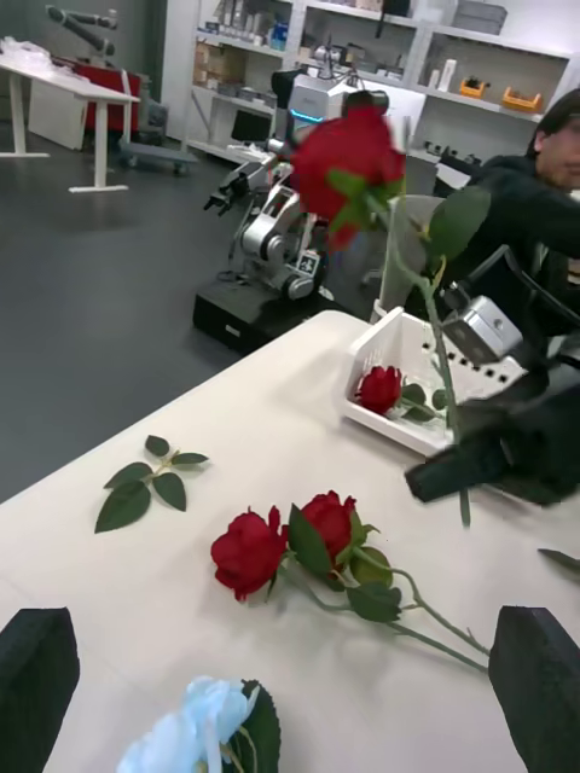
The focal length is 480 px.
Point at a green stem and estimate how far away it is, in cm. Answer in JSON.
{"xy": [417, 597], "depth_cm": 51.1}
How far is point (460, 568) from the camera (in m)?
0.563
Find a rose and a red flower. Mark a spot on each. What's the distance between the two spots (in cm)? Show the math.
Rose: pixel (332, 522), depth: about 49.1 cm
Red flower: pixel (250, 551), depth: about 44.9 cm
Gap in the image plane: about 8.3 cm
Depth gap = 49.1 - 44.9 = 4.2 cm
Distance = sqrt(gap in the image plane^2 + depth gap^2) = sqrt(8.3^2 + 4.2^2) = 9.3 cm
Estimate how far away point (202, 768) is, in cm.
28.8
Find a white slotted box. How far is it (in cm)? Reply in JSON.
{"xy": [410, 344], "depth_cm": 91.8}
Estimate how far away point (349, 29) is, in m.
3.978
